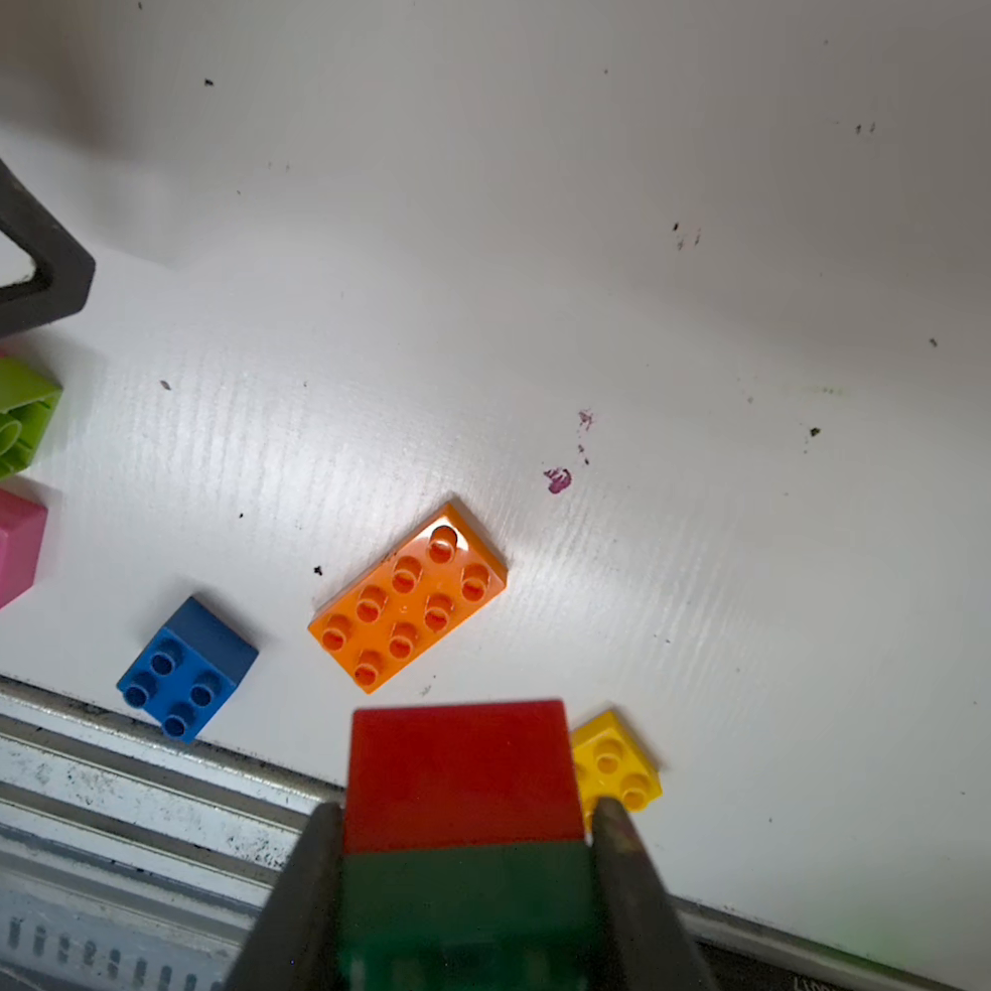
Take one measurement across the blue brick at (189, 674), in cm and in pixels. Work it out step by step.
Real span ≈ 3.0 cm
Edges: (151, 643), (223, 702)
Apparent span = √((223 − 151)² + (702 − 643)²) = 93 px
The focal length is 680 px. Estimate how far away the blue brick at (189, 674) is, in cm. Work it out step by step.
Distance from the camera = focal length × real span / apparent span = 680 × 3.0 / 93 = 21.9 cm
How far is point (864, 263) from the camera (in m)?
0.201
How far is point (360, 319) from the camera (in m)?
0.213
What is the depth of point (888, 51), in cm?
18.7
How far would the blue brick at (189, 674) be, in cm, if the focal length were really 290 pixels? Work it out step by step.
Distance from the camera = focal length × real span / apparent span = 290 × 3.0 / 93 = 9.4 cm
